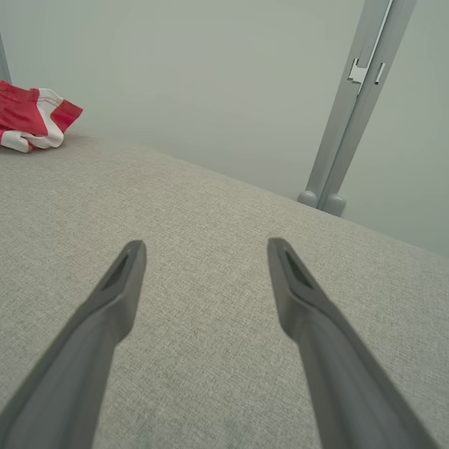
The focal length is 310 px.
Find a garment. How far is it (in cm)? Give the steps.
Position in the image: (19, 119)
Edge pixels: (10, 148), (21, 89)
Span in the image = sqrt((21 - 10)^2 + (148 - 89)^2) = 60 px
True span ≈ 7.9 cm
Depth = focal length * true span / span in the image = 310 * 7.9 / 60 = 40.8 cm
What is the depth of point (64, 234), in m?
0.286
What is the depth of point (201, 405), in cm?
17.4
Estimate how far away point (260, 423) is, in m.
0.168
